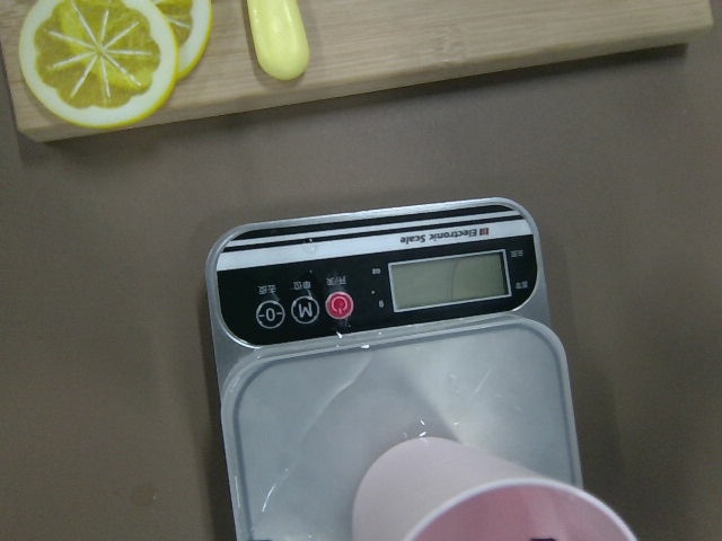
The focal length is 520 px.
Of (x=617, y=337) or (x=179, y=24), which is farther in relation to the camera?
(x=617, y=337)

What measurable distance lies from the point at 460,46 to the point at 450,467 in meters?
0.18

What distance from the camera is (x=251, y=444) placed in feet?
0.65

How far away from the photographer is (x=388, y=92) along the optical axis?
251mm

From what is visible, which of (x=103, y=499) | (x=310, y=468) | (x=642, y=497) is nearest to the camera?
(x=310, y=468)

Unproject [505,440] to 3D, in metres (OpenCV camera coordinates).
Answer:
(0.059, 0.069, 0.216)

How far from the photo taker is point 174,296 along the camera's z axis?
0.756 feet

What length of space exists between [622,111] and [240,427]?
242mm

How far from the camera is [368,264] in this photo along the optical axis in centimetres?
22.5

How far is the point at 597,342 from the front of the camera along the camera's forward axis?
0.27 meters

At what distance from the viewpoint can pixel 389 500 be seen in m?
0.16

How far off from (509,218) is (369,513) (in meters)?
0.14

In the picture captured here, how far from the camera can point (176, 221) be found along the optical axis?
23.2 cm

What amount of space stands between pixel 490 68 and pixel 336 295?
0.13m

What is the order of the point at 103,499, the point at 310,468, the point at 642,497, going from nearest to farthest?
the point at 310,468, the point at 103,499, the point at 642,497

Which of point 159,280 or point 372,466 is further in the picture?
point 159,280

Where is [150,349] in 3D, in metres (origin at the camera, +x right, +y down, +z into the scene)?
(-0.092, 0.033, 0.228)

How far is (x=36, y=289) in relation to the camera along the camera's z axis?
0.725 feet

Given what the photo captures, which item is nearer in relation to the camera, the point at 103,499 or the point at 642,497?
the point at 103,499

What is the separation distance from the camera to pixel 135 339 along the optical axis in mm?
227

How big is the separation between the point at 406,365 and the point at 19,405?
162 millimetres

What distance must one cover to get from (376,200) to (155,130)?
10.3cm

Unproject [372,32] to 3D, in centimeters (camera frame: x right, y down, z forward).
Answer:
(0.5, -10.8, 23.3)
